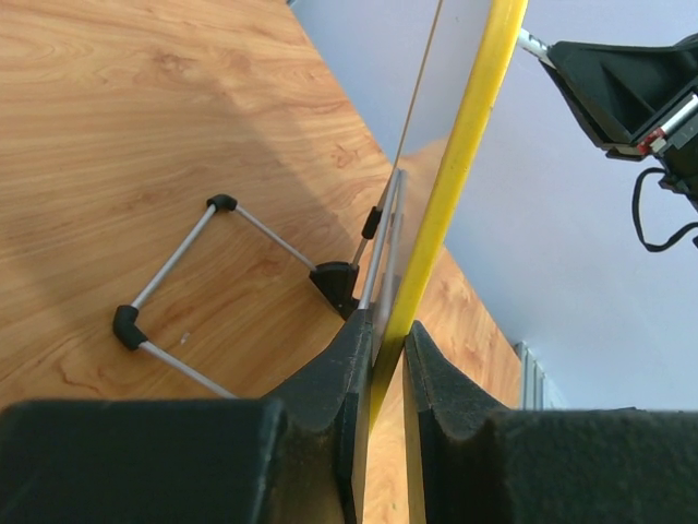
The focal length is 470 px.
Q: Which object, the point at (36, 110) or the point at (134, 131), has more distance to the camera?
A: the point at (134, 131)
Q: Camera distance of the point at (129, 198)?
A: approx. 309 mm
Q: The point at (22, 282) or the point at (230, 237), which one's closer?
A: the point at (22, 282)
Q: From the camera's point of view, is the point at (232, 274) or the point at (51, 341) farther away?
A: the point at (232, 274)
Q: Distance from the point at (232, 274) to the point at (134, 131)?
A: approx. 120 mm
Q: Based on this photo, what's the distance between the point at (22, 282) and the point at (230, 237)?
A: approx. 148 mm
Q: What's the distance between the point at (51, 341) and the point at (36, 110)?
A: approx. 143 mm
